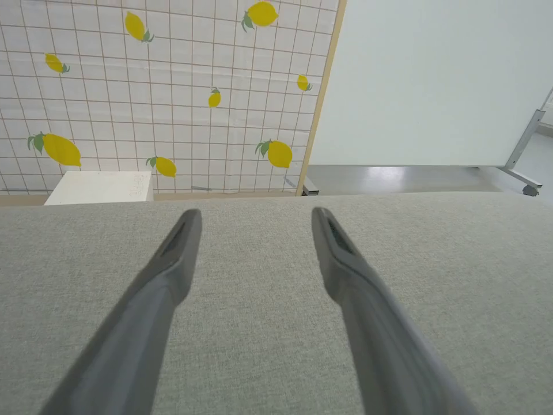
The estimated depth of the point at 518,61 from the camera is 115.9 cm.
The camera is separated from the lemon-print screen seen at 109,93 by 63.6 cm.
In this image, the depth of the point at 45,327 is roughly 16.8 cm.
